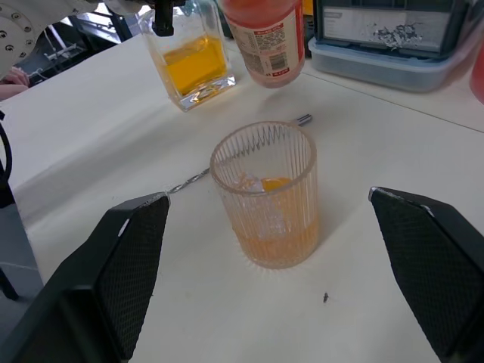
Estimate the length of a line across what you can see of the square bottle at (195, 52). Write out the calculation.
Real size: about 9.2 cm
Endpoints: (155, 64), (224, 44)
Size in the image = sqrt((224 - 155)^2 + (64 - 44)^2) = 72 px
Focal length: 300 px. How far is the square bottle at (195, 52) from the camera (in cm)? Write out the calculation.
Depth = focal length * real size / size in the image = 300 * 9.2 / 72 = 38.3 cm
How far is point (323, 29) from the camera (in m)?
0.380
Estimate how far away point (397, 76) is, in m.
0.329
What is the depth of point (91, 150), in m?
0.389
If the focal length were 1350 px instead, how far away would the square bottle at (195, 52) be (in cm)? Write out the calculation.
Depth = focal length * real size / size in the image = 1350 * 9.2 / 72 = 172.5 cm
